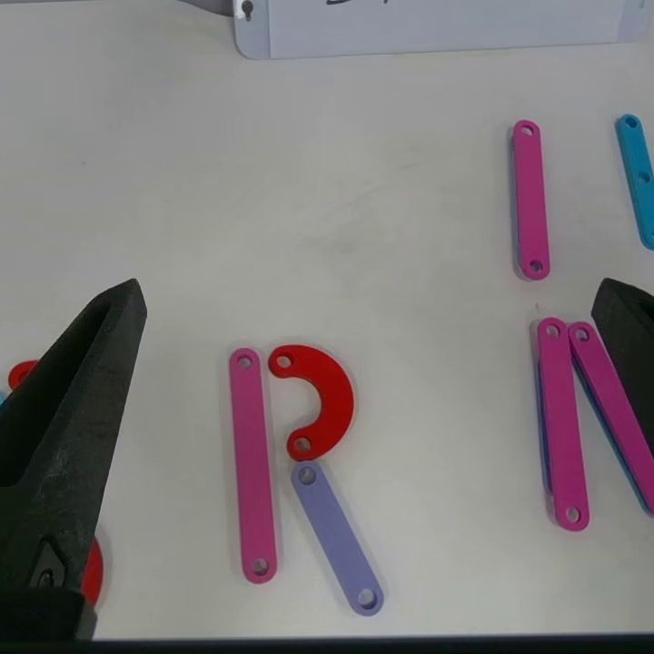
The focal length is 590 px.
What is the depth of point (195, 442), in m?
0.331
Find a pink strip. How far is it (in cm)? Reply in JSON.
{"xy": [251, 450], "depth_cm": 32.7}
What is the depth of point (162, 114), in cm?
41.7
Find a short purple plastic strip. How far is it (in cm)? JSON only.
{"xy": [610, 410], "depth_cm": 36.3}
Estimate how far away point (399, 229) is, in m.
0.404
